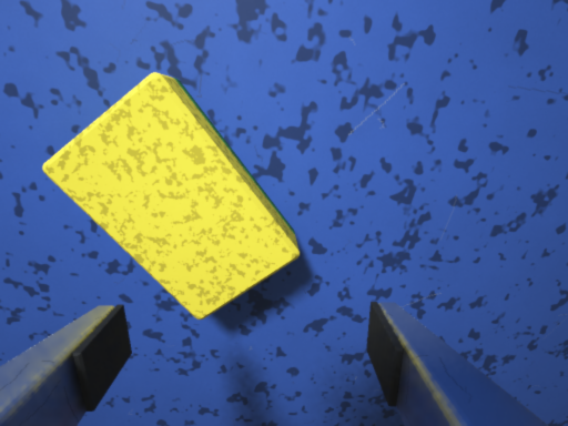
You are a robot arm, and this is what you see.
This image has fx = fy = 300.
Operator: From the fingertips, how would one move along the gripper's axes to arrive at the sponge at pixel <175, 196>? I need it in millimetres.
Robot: Left by 32 mm, up by 34 mm and forward by 36 mm
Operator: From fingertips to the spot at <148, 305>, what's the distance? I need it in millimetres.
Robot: Roughly 99 mm
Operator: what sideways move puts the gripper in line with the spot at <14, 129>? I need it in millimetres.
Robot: Left by 107 mm
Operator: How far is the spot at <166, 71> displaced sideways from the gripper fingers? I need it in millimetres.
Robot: Left by 38 mm
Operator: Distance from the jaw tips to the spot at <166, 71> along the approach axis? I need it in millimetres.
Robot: Roughly 59 mm
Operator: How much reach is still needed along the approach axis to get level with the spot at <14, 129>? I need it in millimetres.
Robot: Roughly 58 mm
